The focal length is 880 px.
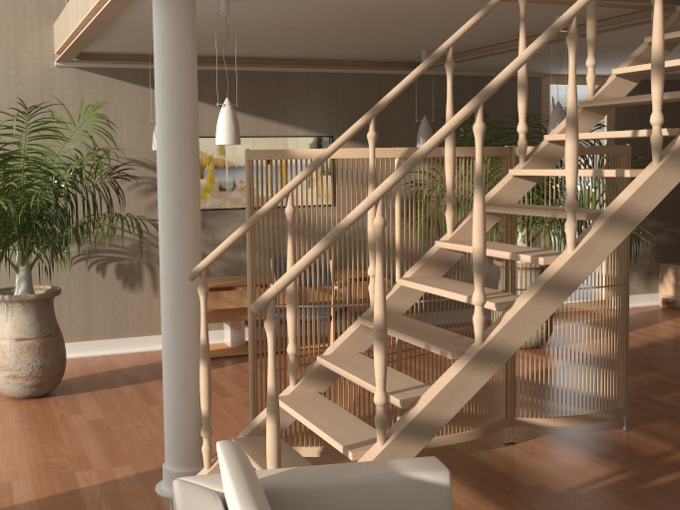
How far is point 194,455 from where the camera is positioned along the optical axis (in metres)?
4.23

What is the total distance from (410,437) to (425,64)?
1849mm

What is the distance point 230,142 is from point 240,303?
2368 mm

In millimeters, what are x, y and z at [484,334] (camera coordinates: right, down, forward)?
(555, 307, 3460)

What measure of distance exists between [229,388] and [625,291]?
272 cm

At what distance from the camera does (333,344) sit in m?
4.23

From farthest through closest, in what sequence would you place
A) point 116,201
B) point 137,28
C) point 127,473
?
1. point 116,201
2. point 137,28
3. point 127,473

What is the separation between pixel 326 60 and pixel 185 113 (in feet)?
12.9

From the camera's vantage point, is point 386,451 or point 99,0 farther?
point 99,0

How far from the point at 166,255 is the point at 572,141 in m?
1.89

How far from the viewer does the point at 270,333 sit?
3066mm

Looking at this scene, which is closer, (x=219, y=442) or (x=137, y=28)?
(x=219, y=442)

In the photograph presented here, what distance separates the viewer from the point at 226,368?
22.3 ft

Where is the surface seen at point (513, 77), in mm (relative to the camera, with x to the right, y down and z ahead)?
(1692, -1731, 8668)

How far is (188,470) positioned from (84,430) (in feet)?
4.27

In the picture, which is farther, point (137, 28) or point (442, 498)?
point (137, 28)

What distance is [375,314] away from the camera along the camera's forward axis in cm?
323

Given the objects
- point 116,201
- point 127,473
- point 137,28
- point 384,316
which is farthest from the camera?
point 116,201

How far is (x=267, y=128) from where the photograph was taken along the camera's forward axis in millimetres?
7714

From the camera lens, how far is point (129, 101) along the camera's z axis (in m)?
7.21

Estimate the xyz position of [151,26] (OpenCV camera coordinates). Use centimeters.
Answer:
(-124, -150, 570)

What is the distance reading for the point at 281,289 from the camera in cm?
306

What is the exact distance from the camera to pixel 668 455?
15.8 ft
